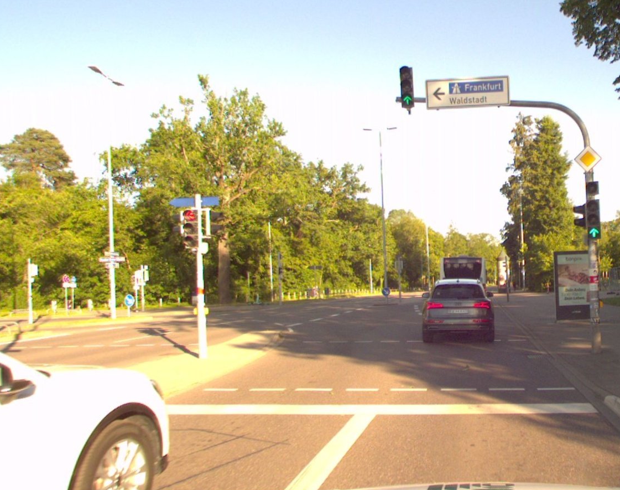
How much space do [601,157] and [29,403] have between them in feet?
33.9

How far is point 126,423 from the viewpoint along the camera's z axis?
12.3 feet

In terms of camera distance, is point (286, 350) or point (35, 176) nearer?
point (286, 350)

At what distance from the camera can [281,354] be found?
12402 mm

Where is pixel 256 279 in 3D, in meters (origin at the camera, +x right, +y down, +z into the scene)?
(-5.47, 4.09, 66.53)

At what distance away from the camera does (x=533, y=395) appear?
6.72 meters

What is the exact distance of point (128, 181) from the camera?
76704mm

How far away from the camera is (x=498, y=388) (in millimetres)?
7265

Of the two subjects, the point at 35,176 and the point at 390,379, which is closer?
the point at 390,379

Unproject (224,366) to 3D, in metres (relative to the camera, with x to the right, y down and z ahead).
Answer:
(-1.47, 2.28, 10.87)

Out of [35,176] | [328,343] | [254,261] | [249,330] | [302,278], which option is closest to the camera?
[328,343]

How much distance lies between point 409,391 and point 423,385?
0.54m

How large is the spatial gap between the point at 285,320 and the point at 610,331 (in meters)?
14.5

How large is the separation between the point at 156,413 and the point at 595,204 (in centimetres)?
905

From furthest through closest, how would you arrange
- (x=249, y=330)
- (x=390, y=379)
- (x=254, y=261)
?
(x=254, y=261), (x=249, y=330), (x=390, y=379)

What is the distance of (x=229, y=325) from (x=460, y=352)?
12808 millimetres

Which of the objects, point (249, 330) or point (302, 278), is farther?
point (302, 278)

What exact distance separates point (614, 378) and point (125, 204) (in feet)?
201

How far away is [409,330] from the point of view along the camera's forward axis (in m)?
17.1

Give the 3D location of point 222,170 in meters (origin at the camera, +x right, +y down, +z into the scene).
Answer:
(-6.06, -5.59, 45.48)

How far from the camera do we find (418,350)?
479 inches

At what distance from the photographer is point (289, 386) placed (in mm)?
8486

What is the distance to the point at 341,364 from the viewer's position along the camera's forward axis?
10387 mm
